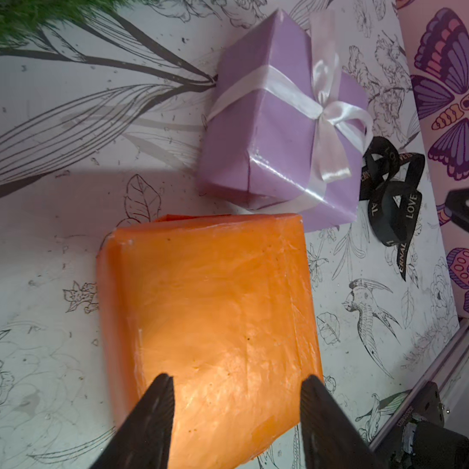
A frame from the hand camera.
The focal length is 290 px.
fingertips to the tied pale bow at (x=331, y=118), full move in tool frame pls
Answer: right: 75 millimetres, then up: 57 millimetres, then forward: 185 millimetres
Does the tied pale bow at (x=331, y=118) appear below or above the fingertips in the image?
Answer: above
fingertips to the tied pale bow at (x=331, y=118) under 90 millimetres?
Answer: no
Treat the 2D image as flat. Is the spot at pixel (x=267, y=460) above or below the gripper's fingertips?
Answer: below
